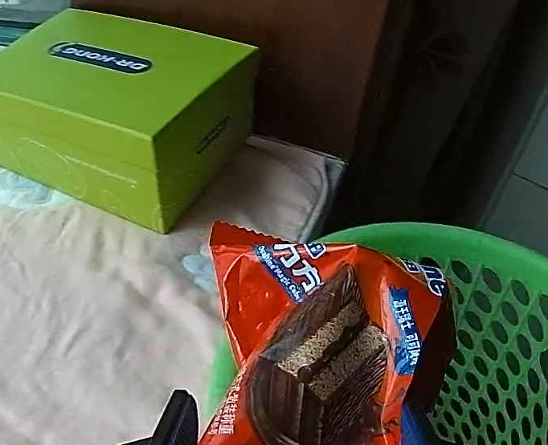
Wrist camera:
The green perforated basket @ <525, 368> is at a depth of 332mm.
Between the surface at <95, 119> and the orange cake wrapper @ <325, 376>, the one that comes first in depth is the orange cake wrapper @ <325, 376>.
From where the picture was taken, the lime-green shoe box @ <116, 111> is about 302mm away.
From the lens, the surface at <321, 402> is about 105mm away.
